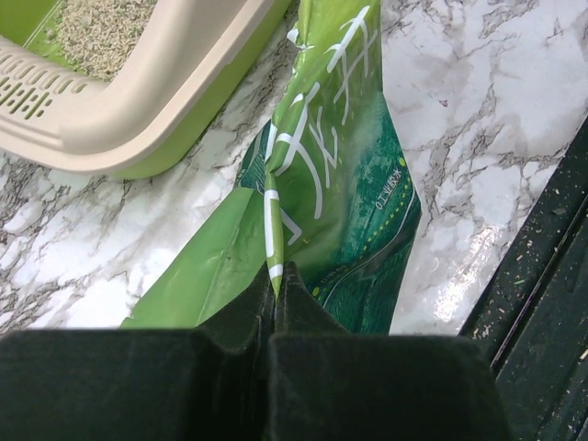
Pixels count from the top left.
[INFO] the surface at (0,159) camera range (cm): 35.0
[INFO] the surface at (573,274) z-depth (cm): 27.8
[INFO] the surface at (66,210) camera depth (cm): 32.9
[INFO] larger camera distance the surface at (84,22) or the surface at (212,103): surface at (84,22)
[INFO] spatial distance the surface at (573,274) to the surface at (227,112) (cm): 32.4
[INFO] est. distance the surface at (0,159) to the surface at (212,103) (cm): 23.0
[INFO] sensor-to-surface at (227,112) distance (cm): 34.1
